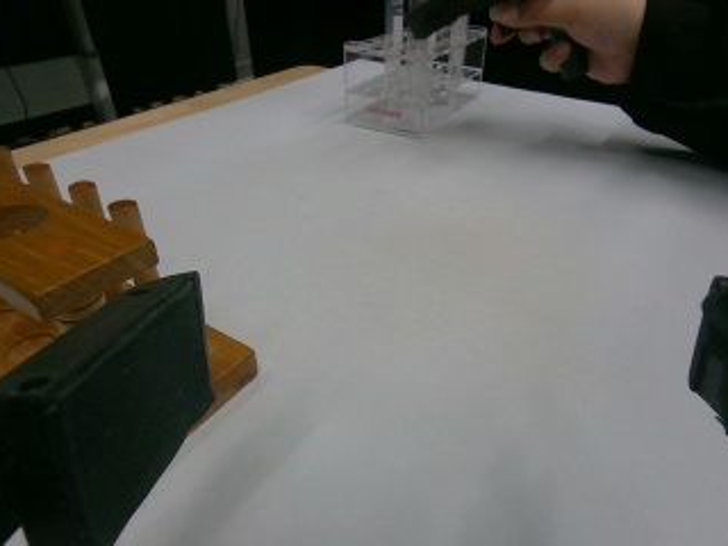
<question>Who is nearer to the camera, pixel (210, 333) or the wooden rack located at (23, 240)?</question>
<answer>the wooden rack located at (23, 240)</answer>
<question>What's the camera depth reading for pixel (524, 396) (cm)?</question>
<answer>approximately 21 cm</answer>
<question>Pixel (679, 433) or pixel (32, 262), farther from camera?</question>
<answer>pixel (679, 433)</answer>
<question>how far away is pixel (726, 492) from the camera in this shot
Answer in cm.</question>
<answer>approximately 17 cm</answer>
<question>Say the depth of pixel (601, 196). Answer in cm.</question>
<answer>approximately 36 cm</answer>
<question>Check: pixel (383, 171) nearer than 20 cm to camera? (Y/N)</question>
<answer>N</answer>
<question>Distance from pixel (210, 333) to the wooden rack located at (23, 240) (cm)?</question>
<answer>approximately 9 cm</answer>
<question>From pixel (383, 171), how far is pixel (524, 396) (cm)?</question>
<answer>approximately 24 cm</answer>
